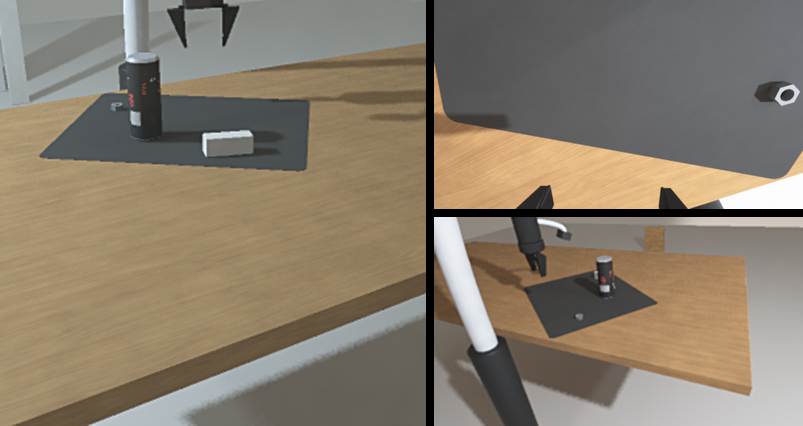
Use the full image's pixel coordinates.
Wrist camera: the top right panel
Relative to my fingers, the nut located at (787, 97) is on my right.
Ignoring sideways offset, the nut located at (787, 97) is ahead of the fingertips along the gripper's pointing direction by 9.9 centimeters.
